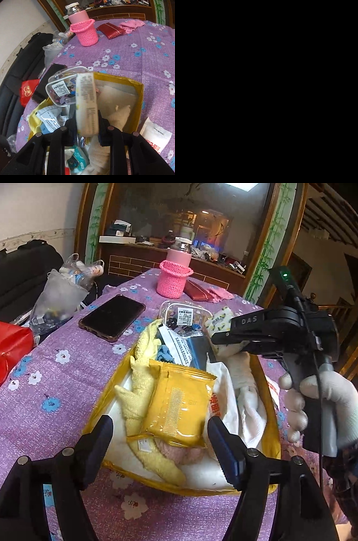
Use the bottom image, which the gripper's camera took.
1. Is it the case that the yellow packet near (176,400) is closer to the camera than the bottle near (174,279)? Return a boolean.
true
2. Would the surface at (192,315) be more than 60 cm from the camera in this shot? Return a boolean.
false
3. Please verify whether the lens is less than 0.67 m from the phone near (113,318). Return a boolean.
true
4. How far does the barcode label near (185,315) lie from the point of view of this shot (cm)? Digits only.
27.7
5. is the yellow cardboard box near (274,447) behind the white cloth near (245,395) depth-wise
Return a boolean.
false
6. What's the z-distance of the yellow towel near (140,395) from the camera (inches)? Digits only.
6.1
